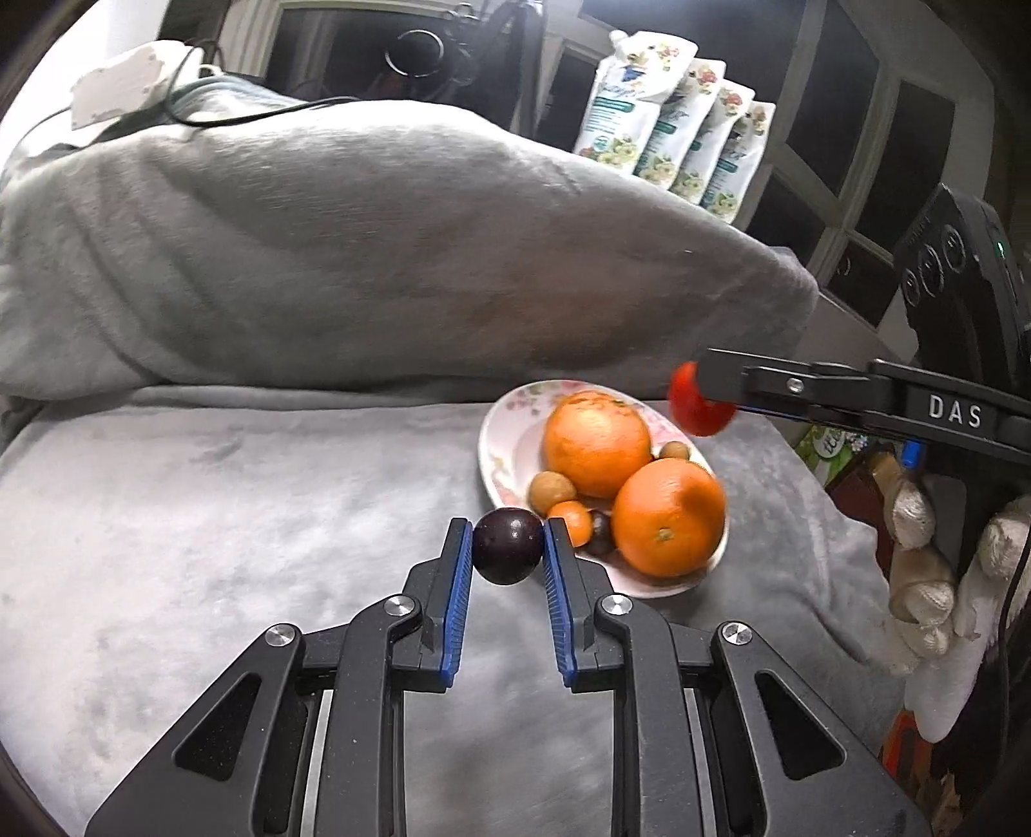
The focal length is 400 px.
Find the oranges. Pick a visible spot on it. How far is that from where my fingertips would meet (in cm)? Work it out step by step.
Where the fingertips would meet: at (507, 530), depth ≈ 13.1 cm
Oranges: at (597, 443), depth ≈ 22.8 cm
Forward = object depth - fingertip depth = 22.8 - 13.1 = 9.7 cm
Right of the fingertips ≈ 5.2 cm
Down from the fingertips ≈ -2.6 cm
Total distance = √(forward² + right² + down²) = √(9.7² + 5.2² + (-2.6)²) = 11.3 cm
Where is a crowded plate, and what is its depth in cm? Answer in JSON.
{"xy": [500, 445], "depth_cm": 24.6}
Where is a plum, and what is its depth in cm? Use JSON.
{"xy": [506, 546], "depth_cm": 12.0}
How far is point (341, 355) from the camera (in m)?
0.241
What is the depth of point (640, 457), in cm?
23.2
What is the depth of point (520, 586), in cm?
20.2
